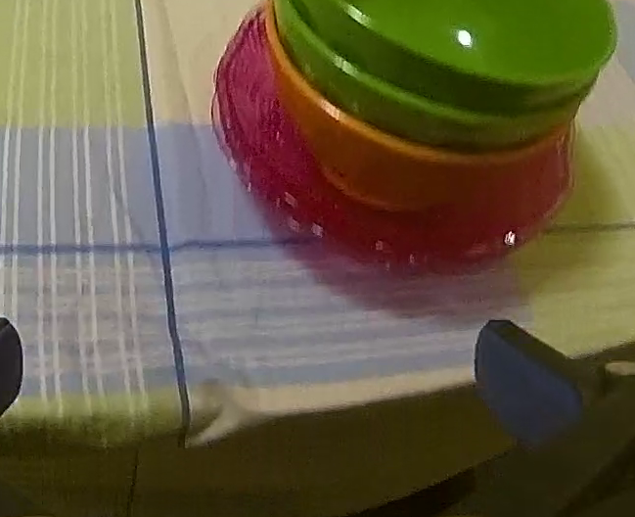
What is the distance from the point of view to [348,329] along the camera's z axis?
1.100 ft

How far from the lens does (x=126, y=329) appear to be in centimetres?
31.0

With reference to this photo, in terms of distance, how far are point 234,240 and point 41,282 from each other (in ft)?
0.305

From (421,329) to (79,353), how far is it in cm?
15.5

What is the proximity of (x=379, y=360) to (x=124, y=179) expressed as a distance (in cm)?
15.1

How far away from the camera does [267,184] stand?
316 millimetres

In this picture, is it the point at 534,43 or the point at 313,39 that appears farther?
the point at 534,43

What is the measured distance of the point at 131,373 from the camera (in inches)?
11.80

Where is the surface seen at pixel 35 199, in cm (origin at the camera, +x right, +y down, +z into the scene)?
(-13.5, -2.6, 33.4)

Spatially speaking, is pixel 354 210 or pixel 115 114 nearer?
pixel 354 210

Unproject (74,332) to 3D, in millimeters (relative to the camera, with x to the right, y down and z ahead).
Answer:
(-103, 34, 303)

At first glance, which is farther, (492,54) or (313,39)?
(492,54)

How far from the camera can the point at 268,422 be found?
0.310 metres

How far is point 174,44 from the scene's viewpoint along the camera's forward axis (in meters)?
0.413

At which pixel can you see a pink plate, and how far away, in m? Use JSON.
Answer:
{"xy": [367, 215], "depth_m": 0.324}

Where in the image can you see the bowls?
(440, 38)

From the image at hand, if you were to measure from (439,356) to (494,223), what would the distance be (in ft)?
0.217

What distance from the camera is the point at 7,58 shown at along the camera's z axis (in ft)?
1.241

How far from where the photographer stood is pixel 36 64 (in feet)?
1.246
